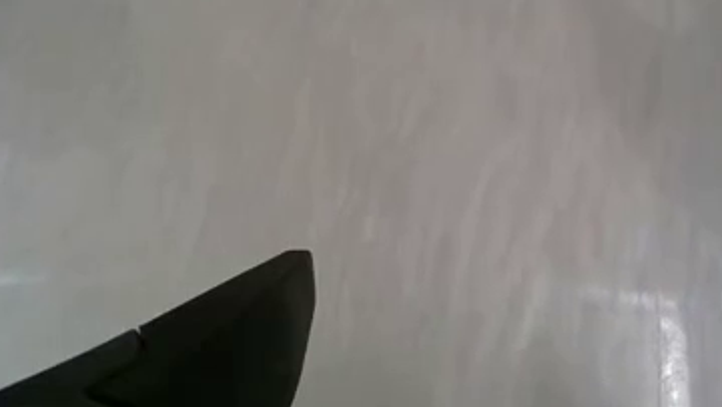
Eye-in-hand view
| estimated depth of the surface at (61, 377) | 7.0 centimeters |
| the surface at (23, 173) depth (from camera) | 24.4 centimeters |
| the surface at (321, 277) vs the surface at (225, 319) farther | The surface at (321, 277) |
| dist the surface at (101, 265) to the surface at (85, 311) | 1.5 centimeters |
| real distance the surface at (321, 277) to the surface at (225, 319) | 13.1 centimeters |
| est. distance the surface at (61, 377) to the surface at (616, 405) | 15.6 centimeters |
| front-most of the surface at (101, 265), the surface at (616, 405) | The surface at (616, 405) |
